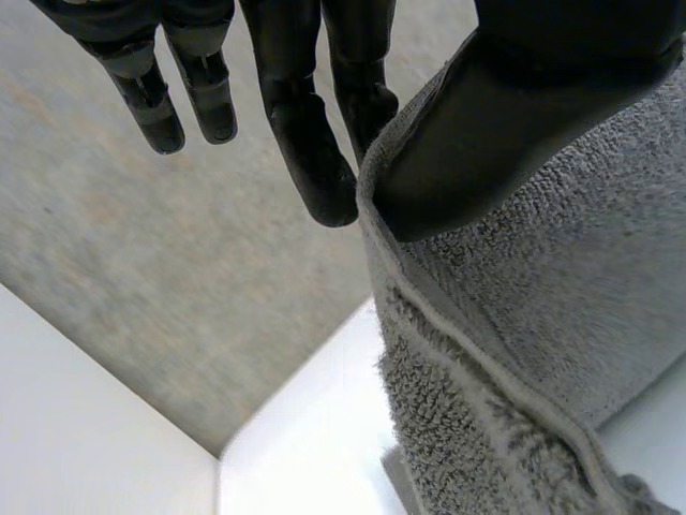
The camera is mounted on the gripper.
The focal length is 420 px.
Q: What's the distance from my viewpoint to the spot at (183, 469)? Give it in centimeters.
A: Approx. 62 cm
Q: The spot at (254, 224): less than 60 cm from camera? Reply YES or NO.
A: NO
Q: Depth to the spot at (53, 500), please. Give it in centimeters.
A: Approx. 41 cm
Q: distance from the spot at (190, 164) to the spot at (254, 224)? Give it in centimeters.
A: Approx. 14 cm
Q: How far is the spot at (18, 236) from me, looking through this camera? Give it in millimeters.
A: Approx. 631 mm
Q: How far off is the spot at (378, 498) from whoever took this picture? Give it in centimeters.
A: Approx. 40 cm
